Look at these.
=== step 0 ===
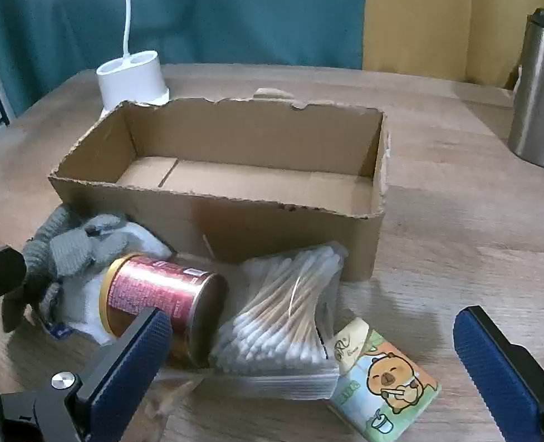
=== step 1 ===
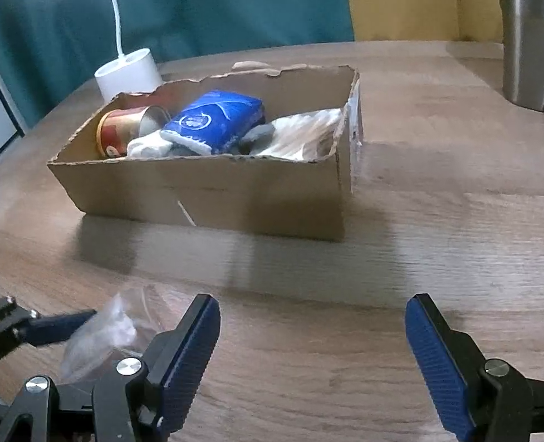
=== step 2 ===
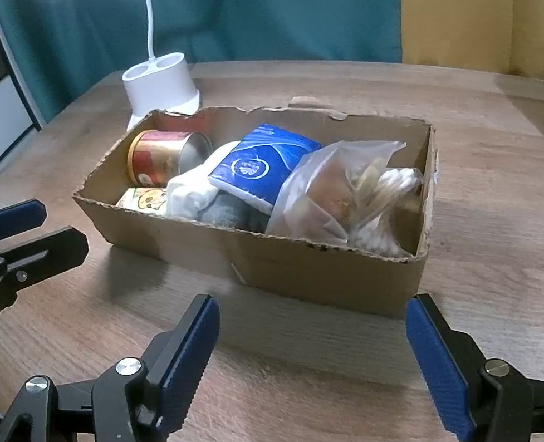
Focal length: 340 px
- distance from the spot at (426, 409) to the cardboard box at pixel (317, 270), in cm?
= 10.2
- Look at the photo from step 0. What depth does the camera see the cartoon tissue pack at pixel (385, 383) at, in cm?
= 15.1
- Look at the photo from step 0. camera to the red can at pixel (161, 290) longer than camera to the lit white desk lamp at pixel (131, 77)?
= No.
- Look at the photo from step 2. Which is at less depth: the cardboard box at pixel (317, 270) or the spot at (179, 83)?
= cardboard box at pixel (317, 270)
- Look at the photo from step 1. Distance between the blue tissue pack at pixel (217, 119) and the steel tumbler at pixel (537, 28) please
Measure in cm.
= 29.6
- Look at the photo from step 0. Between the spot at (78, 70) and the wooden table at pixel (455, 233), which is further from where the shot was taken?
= spot at (78, 70)
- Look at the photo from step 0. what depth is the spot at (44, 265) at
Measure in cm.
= 19.6
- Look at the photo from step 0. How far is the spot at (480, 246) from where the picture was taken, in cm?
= 23.0
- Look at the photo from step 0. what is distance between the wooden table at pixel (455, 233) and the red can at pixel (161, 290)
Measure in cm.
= 21.7
